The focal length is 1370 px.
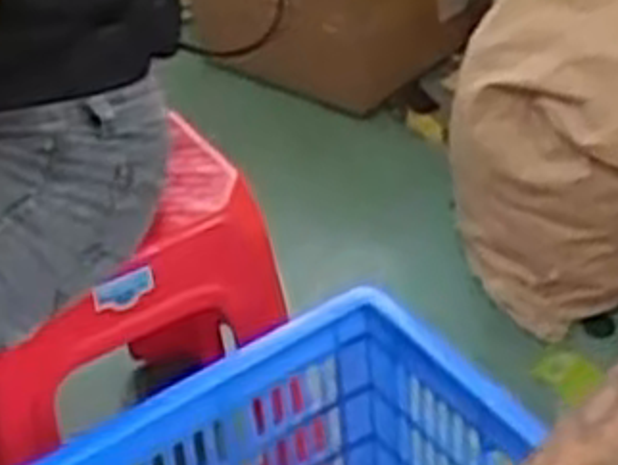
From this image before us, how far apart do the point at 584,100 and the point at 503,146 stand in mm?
127

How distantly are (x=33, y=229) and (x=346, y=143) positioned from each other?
1.013 meters

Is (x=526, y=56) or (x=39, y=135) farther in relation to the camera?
(x=526, y=56)

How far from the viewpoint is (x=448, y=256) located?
6.376 ft

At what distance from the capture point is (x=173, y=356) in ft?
5.386

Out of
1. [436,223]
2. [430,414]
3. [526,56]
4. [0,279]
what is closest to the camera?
[0,279]

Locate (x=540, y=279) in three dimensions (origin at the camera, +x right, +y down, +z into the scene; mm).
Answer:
(280, 57, 1650)

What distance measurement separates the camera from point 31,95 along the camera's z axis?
99.3cm

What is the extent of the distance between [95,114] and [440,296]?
0.953 metres

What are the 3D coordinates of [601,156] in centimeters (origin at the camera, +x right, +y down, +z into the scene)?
(32.7, -8.5, 152.1)

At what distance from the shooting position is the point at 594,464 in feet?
1.289

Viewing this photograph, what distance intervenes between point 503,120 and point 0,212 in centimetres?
78.8

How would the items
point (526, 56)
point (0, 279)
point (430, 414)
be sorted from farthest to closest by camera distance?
1. point (526, 56)
2. point (430, 414)
3. point (0, 279)

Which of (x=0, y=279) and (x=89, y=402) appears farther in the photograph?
(x=89, y=402)

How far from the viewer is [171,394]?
1061 millimetres

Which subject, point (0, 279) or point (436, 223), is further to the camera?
point (436, 223)

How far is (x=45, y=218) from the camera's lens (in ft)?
3.303

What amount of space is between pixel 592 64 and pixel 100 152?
744 millimetres

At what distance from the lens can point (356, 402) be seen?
46.88 inches

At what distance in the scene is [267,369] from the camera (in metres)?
1.107

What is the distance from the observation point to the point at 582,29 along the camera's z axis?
64.52 inches

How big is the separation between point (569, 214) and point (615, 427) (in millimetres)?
1239

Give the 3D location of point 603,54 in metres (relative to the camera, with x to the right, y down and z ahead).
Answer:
(0.345, -0.208, 1.594)
